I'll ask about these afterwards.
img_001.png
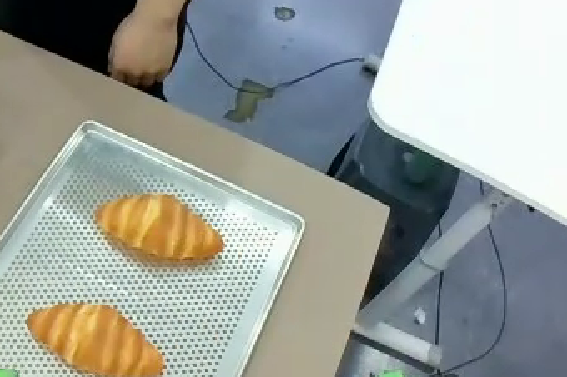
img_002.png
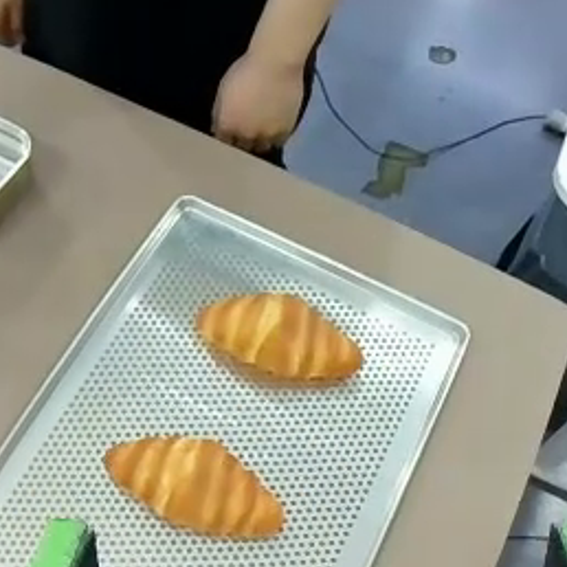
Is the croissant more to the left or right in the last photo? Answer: left
